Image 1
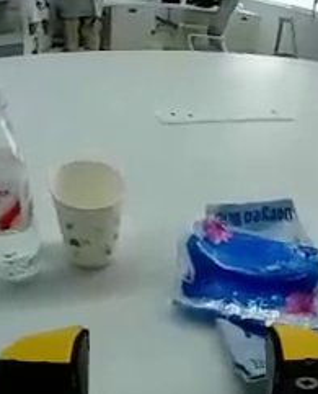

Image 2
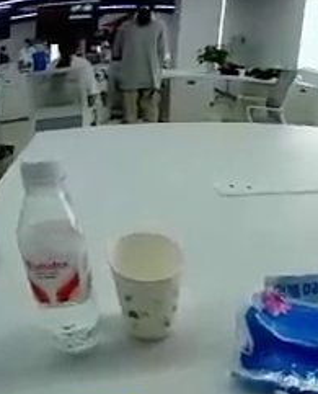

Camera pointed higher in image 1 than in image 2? no
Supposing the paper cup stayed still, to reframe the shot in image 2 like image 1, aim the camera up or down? down
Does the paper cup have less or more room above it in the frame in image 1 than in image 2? less
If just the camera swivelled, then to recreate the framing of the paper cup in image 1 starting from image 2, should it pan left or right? right
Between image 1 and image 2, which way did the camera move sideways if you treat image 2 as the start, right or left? right
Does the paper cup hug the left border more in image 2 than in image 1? no
